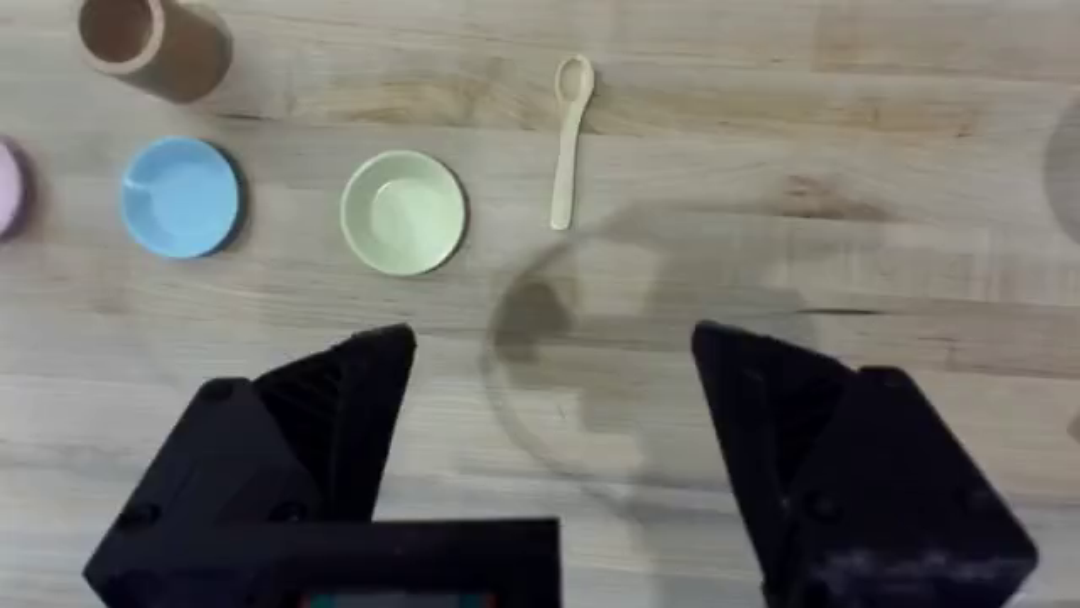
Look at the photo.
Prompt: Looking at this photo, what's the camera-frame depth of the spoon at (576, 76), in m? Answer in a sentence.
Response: The estimated depth of the spoon at (576, 76) from the camera is 0.390 m.

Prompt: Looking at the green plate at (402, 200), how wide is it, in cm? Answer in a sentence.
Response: The span of the green plate at (402, 200) from edge to edge is 8.0 cm.

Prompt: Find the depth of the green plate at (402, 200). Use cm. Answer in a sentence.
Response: The depth of the green plate at (402, 200) is 39.8 cm.

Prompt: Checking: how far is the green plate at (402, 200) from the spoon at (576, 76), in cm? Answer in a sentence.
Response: The distance of the green plate at (402, 200) from the spoon at (576, 76) is about 13.6 cm.

